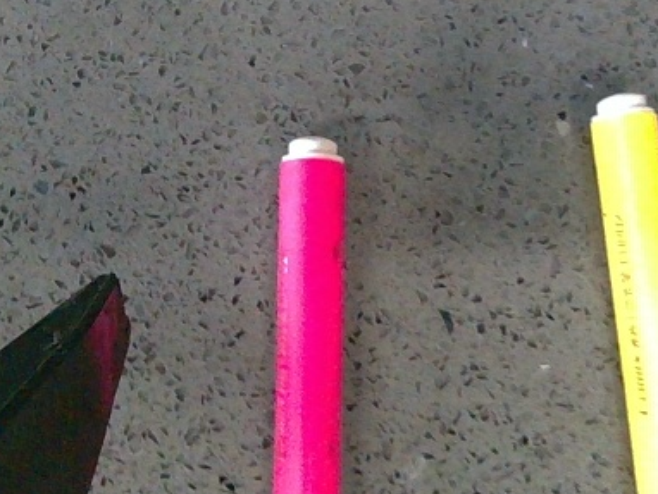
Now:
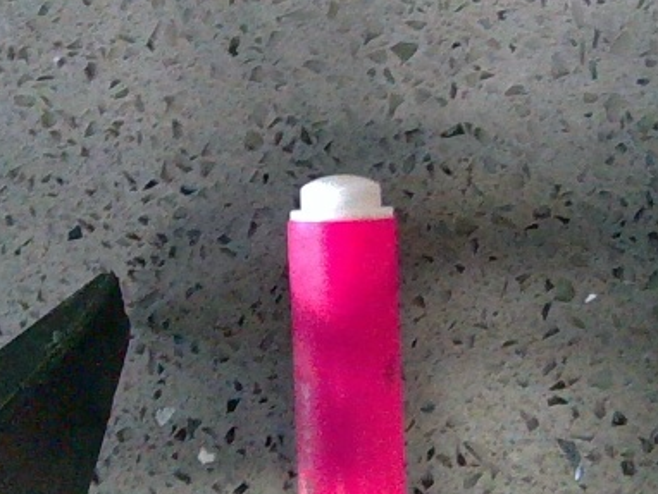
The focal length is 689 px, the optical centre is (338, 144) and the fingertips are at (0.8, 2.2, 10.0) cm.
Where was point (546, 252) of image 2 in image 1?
[436, 194]
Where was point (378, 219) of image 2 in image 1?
[335, 161]
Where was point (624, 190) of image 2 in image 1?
[486, 158]
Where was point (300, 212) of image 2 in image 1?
[288, 155]
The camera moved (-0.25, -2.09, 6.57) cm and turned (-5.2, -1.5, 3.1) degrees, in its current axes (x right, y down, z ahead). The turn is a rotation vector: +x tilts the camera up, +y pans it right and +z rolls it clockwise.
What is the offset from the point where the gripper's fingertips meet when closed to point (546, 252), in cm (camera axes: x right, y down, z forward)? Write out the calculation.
In image 1: (436, 194)
Lens distortion: small
With the camera's turn undone = (436, 194) rotated by (5.2, 1.5, -3.1) degrees = (455, 126)
Shift in y = 126 - 252 = -126 px
Pixels from centre = 126 - 144 = -18 px
Depth = (focal length × move down - pixels from centre × move ahead) / shift = (689 × (-2.09) - (-18) × 6.57) / (-126) = (-1440.01 - (-118.26)) / (-126) = -1321.75 / (-126) = 10.5 cm
Right of the camera = (x - centre x) × depth / focal length = (546 - 338) × 10.5 / 689 = 3.2 cm
Down from the camera = (y - centre y) × depth / focal length = (252 - 144) × 10.5 / 689 = 1.6 cm
From the fingertips = (right, down, depth) - fingertips = (3.2, 1.6, 10.5) - (0.8, 2.2, 10.0) = (2.4, -0.6, 0.5) cm
Would closing now pinch that exact spot? maybe
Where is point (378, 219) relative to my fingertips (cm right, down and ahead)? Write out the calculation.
In image 1: (335, 161)
Lens distortion: small
With the camera's turn undone = (335, 161) rotated by (5.2, 1.5, -3.1) degrees = (352, 98)
Shift in y = 98 - 219 = -121 px
Pixels from centre = 98 - 144 = -46 px
Depth = (focal length × move down - pixels from centre × move ahead) / shift = (689 × (-2.09) - (-46) × 6.57) / (-121) = (-1440.01 - (-302.22)) / (-121) = -1137.79 / (-121) = 9.4 cm
Right of the camera = (x - centre x) × depth / focal length = (378 - 338) × 9.4 / 689 = 0.5 cm
Down from the camera = (y - centre y) × depth / focal length = (219 - 144) × 9.4 / 689 = 1.0 cm
From the fingertips = (right, down, depth) - fingertips = (0.5, 1.0, 9.4) - (0.8, 2.2, 10.0) = (-0.3, -1.2, -0.6) cm
Would closing now pinch that exact spot? maybe
